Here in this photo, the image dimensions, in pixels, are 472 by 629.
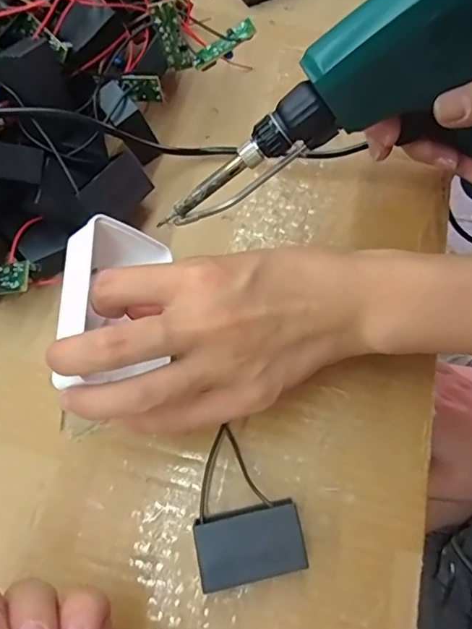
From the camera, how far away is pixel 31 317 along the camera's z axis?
29.9cm

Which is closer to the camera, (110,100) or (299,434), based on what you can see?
(299,434)

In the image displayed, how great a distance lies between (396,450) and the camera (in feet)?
0.865

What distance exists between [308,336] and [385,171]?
158 mm

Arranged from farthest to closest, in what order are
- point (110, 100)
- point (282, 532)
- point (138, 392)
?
point (110, 100) → point (282, 532) → point (138, 392)

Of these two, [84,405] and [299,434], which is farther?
[299,434]

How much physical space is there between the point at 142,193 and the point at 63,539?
0.192 meters

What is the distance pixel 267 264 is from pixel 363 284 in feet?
0.148

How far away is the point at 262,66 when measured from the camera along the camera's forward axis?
372 millimetres

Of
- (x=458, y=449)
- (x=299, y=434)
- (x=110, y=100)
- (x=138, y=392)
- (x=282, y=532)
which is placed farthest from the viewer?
(x=458, y=449)

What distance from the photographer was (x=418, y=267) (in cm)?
23.1

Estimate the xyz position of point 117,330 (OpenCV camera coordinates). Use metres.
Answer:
(-0.045, 0.006, 0.195)

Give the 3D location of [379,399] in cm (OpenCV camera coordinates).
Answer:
(7.8, 4.6, 27.4)

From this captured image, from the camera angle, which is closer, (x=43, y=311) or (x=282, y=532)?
(x=282, y=532)

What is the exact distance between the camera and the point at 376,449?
264mm

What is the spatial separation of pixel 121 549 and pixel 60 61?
26.6cm

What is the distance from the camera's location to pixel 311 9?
40.0 cm

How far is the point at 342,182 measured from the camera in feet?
1.078

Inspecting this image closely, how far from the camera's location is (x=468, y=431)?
35.2 centimetres

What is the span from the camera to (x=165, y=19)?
0.300 m

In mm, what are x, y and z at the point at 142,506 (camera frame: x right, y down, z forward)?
(-45, 94, 255)

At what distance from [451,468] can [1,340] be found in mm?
301

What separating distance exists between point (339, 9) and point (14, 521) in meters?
0.427
